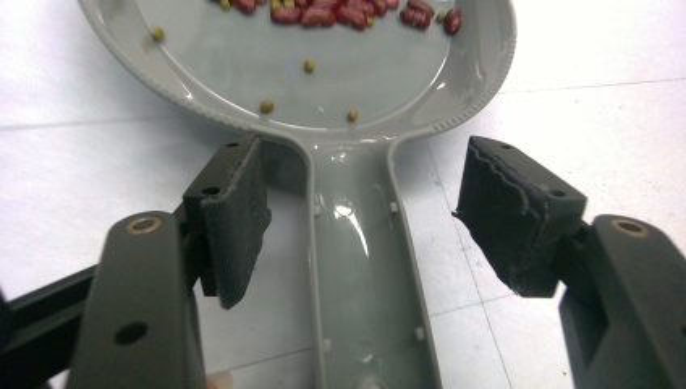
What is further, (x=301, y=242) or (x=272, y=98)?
(x=272, y=98)

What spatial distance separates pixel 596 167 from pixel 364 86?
12.0cm

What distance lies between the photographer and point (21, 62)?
0.434ft

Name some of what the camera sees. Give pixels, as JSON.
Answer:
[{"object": "beans", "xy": [340, 12]}]

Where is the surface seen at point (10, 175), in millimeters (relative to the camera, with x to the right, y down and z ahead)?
(-111, -6, 116)

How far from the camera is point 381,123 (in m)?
0.15

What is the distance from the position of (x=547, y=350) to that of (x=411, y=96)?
12.0 centimetres

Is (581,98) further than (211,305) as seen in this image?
Yes

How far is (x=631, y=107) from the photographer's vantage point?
0.19 m

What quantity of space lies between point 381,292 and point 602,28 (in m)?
0.24

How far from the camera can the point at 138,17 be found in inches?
5.86

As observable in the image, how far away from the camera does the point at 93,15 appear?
0.372 ft

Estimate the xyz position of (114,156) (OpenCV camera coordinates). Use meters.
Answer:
(-0.083, -0.014, 0.126)

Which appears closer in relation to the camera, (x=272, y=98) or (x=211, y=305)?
(x=211, y=305)

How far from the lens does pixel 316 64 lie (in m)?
0.16

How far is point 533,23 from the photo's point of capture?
0.20 meters

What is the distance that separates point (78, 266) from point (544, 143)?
0.20m

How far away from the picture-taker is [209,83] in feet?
0.48
